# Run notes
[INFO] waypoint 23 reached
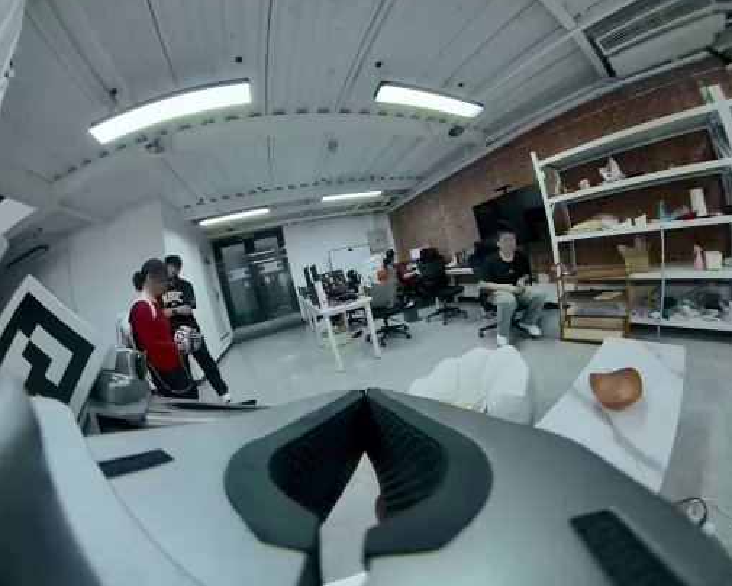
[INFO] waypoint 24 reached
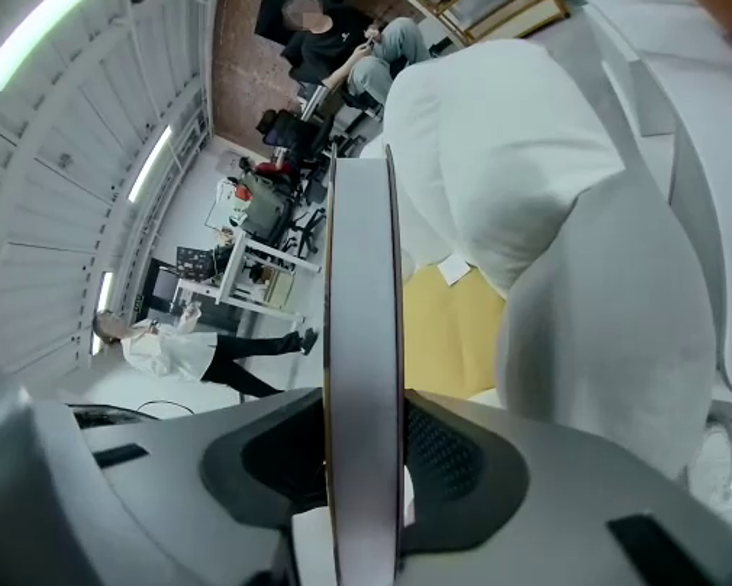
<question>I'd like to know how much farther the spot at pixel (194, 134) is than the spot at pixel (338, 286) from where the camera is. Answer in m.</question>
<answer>3.3</answer>
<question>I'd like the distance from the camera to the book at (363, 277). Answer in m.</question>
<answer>0.1</answer>
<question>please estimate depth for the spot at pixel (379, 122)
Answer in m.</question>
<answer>2.1</answer>
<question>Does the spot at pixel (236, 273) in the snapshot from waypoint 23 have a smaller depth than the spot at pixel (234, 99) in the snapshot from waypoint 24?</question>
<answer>No</answer>
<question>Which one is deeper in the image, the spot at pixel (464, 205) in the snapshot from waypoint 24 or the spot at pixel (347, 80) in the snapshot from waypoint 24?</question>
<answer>spot at pixel (347, 80) in the snapshot from waypoint 24</answer>
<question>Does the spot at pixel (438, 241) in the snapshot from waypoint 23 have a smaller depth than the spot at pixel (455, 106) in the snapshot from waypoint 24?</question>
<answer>No</answer>
